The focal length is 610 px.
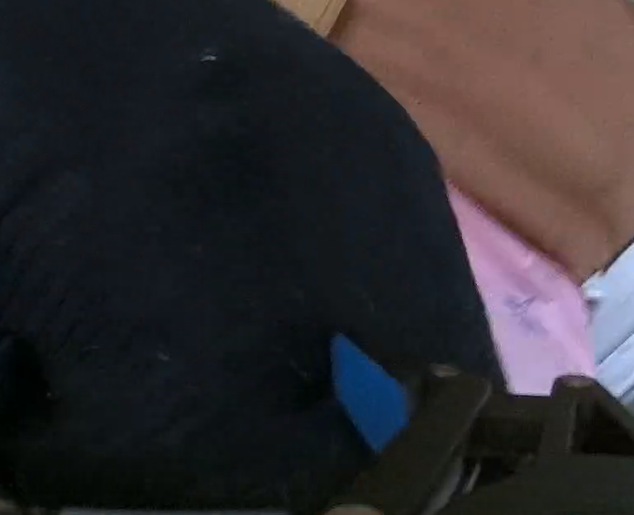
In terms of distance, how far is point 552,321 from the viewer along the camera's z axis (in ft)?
1.502

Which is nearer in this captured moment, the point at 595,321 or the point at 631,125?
the point at 631,125

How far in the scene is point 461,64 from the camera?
1.081 ft

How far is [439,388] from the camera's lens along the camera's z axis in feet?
0.306

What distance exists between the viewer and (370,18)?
0.999ft

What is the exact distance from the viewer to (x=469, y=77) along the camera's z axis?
33.5 cm

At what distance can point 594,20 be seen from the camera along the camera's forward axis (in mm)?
326

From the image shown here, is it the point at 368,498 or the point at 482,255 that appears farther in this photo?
the point at 482,255

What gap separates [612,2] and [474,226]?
6.74 inches

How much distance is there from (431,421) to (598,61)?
34.0 centimetres

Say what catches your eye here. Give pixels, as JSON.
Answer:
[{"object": "dark clothes", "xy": [118, 126]}]

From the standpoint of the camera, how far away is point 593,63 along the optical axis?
345 mm

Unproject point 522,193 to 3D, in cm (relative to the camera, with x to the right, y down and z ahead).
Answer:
(14.2, -3.9, 39.8)

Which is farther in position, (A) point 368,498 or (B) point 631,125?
(B) point 631,125

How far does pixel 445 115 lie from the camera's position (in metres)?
0.349

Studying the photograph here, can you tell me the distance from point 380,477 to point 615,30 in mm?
361

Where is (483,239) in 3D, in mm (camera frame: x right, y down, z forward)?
(115, -10, 405)
